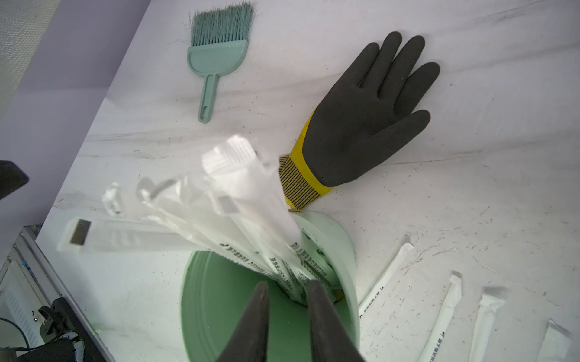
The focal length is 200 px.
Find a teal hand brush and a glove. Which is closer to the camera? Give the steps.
Teal hand brush: at (220, 28), depth ≈ 35.0 cm
Glove: at (361, 125), depth ≈ 24.3 cm
Depths: 24.3 < 35.0
Answer: glove
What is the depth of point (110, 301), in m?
0.347
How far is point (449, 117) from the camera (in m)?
0.231
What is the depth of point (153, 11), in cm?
43.0
